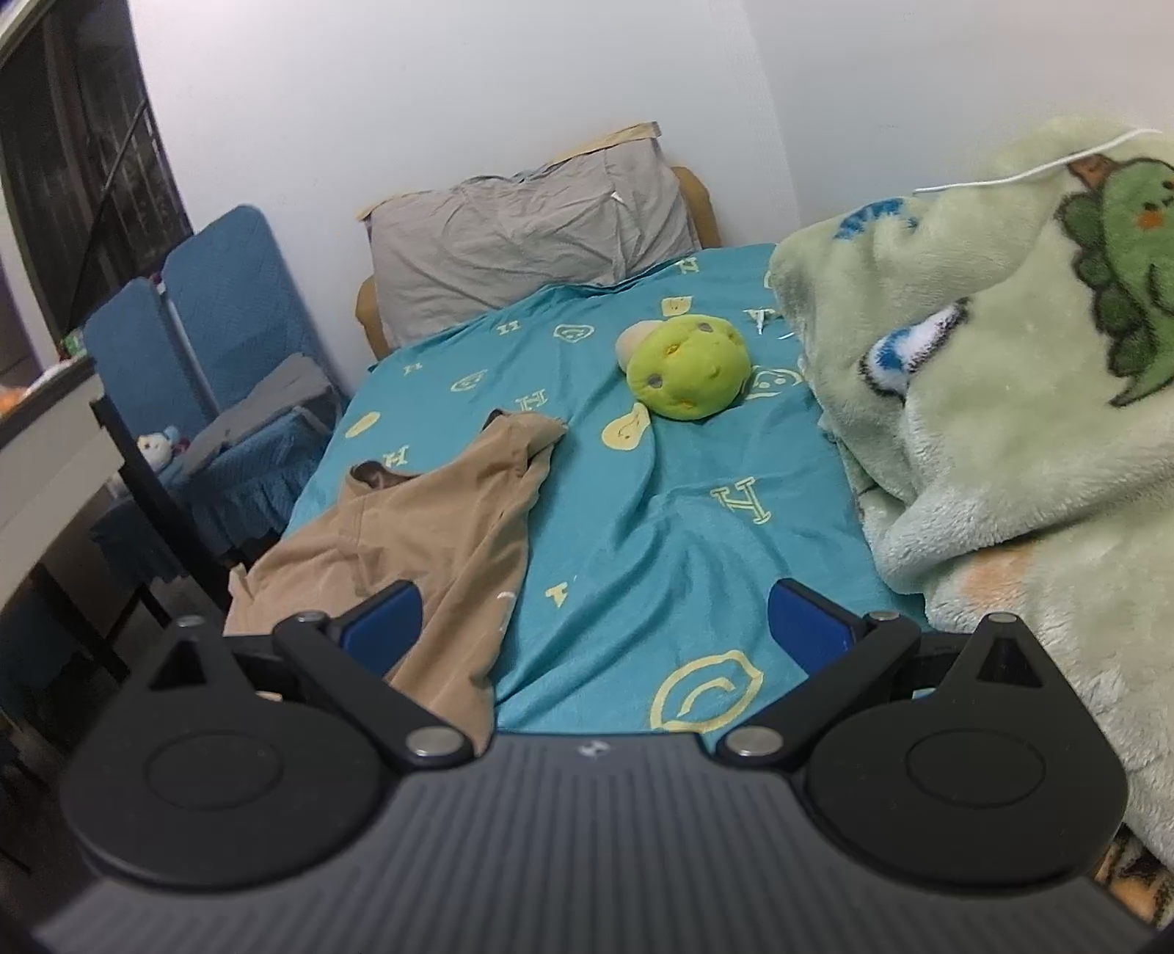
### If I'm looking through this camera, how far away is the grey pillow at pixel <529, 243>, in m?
1.020 m.

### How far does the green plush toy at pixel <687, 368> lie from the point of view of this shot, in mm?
544 mm.

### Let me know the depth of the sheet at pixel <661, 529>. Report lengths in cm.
41.3 cm.

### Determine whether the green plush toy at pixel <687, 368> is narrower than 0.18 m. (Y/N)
Y.

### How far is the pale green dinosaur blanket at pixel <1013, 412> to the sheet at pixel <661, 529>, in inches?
10.8 in.

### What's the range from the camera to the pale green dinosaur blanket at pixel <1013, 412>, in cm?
17.9 cm.

